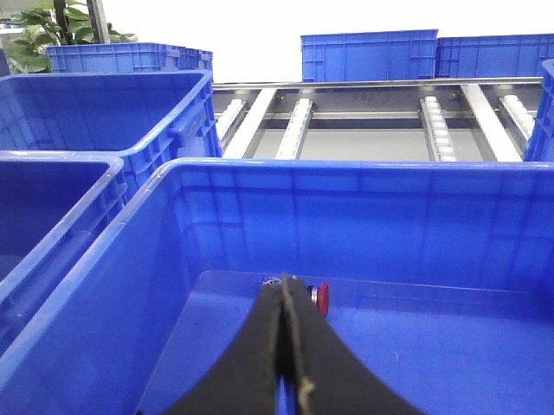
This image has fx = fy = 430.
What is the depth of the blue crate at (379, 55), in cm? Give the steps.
True size ~ 41.5 cm
Opposite edges: (303, 59), (434, 53)
Size in the image = sqrt((434 - 303)**2 + (59 - 53)**2) = 131 px
Depth = focal length * true size / size in the image = 430 * 41.5 / 131 = 136.2 cm
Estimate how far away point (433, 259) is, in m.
0.477
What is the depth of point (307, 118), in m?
1.027
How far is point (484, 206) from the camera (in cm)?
42.9
